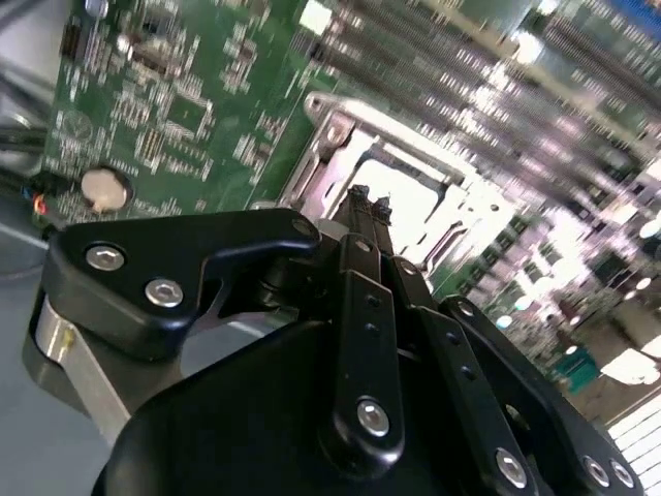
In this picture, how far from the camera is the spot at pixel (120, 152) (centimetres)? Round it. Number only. 18
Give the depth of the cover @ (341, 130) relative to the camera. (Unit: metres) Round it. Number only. 0.17
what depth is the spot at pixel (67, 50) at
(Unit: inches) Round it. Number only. 6
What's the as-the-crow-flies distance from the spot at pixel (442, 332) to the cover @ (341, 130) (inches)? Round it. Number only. 4
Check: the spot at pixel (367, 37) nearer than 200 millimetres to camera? yes
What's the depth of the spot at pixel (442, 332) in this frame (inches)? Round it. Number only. 4
